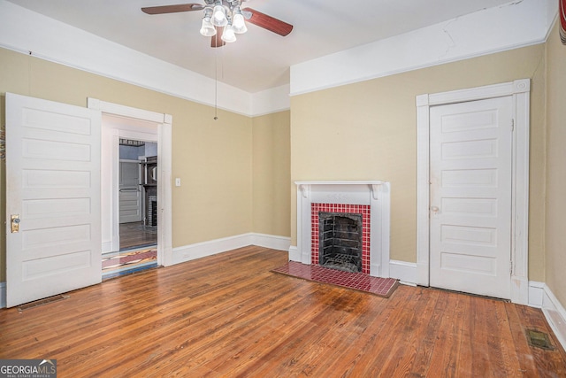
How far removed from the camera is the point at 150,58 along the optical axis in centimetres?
406

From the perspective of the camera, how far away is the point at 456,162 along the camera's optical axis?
320cm

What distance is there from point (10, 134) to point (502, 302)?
529 centimetres

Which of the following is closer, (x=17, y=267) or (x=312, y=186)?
(x=17, y=267)

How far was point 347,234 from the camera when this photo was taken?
414cm

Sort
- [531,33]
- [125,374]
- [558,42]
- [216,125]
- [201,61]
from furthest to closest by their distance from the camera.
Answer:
[216,125] → [201,61] → [531,33] → [558,42] → [125,374]

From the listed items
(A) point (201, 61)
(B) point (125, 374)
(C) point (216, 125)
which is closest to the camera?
(B) point (125, 374)

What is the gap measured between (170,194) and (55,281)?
172cm

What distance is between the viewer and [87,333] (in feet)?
7.70

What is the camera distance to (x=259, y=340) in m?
2.23

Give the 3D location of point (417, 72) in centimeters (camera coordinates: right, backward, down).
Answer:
(166, -344, -143)

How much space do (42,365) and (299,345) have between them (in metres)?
1.79

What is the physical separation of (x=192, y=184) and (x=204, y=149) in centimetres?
66

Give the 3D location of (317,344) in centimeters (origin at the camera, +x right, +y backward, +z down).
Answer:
(27, -217, 121)

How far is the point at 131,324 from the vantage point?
249 centimetres

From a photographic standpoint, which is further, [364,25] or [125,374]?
[364,25]

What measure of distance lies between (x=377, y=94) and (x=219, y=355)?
345cm

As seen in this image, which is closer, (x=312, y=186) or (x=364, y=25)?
(x=364, y=25)

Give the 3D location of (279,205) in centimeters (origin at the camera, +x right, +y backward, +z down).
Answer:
(-8, -535, 32)

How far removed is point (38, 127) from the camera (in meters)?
2.98

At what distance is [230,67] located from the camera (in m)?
4.41

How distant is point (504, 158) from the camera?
2949 millimetres

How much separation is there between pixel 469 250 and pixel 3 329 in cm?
455
